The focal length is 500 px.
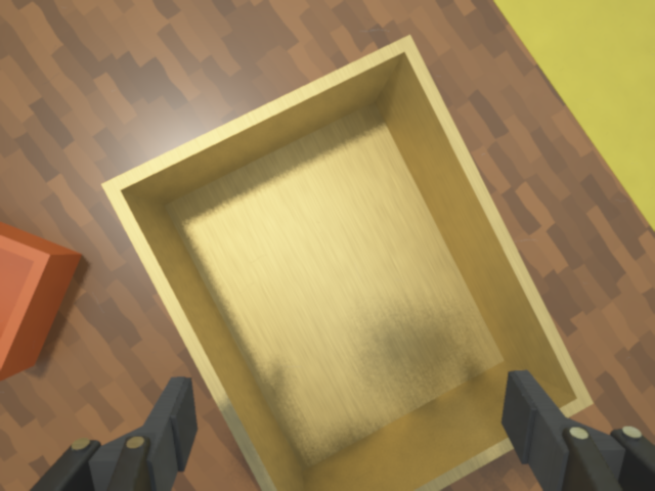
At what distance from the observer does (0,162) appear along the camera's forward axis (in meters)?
0.314

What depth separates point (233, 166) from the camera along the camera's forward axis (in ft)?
1.011

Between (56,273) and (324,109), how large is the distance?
18.2 cm

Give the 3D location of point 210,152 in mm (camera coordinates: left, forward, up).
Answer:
(58, 250, 46)

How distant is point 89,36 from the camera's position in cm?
31.9

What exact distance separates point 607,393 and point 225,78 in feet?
1.096

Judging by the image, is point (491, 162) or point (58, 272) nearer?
point (58, 272)

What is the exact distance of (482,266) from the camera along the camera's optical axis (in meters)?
0.289

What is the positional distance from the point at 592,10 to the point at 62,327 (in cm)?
113.5

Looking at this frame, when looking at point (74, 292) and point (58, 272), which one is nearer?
point (58, 272)

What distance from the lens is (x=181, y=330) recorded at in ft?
0.776

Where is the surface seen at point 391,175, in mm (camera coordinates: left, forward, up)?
(-42, 331, 46)

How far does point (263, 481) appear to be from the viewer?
9.42 inches

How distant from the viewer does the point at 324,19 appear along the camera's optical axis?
331 millimetres

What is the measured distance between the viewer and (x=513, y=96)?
342 mm

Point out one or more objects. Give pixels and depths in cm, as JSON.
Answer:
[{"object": "bin", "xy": [346, 283], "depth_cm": 32.9}]

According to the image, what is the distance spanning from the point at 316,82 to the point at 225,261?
134 mm

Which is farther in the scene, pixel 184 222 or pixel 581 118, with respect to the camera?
pixel 581 118
